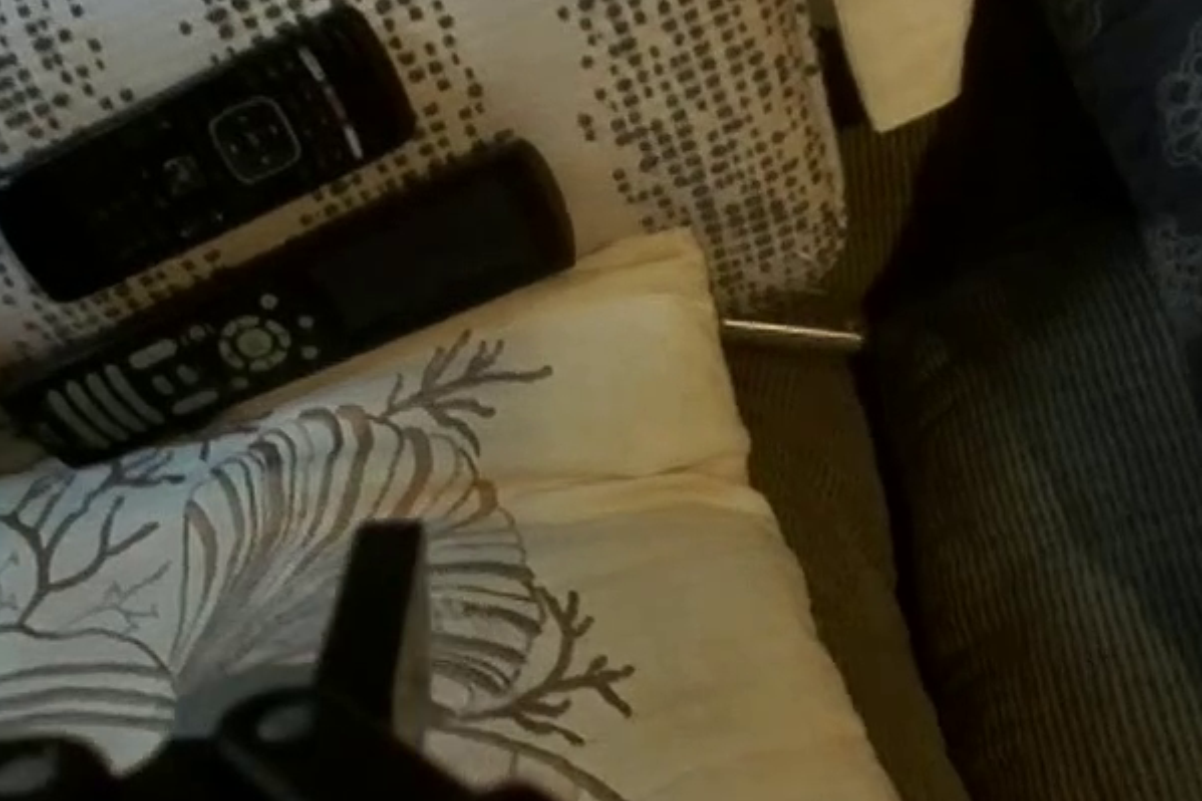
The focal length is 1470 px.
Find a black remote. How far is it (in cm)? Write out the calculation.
Position in the image: (279, 121)
Endpoints: (13, 251), (392, 64)
Apparent size = √((392 - 13)² + (251 - 64)²) = 423 px
Actual size ≈ 15.7 cm
Distance = focal length · actual size / apparent size = 1470 · 15.7 / 423 = 54.6 cm
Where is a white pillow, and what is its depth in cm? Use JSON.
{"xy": [530, 426], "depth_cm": 56.4}
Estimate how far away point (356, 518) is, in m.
0.545
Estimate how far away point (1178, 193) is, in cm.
58.8
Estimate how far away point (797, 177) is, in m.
0.591
